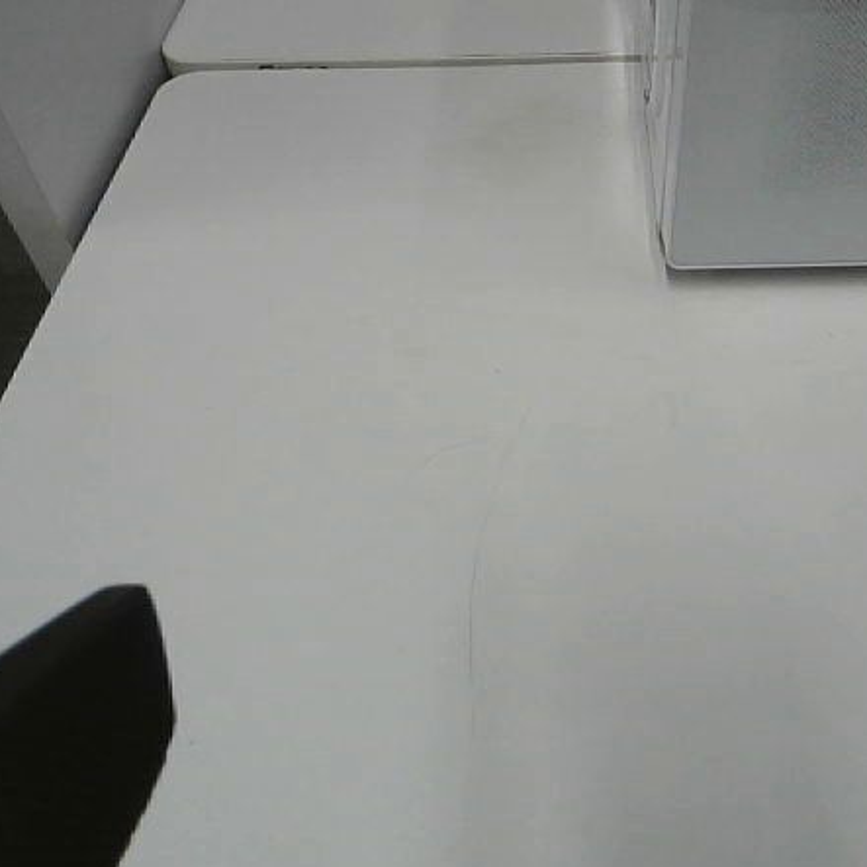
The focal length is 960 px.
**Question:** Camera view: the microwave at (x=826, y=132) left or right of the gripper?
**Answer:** Right.

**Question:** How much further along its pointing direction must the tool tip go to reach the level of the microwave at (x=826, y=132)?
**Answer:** Approximately 38.6 centimetres.

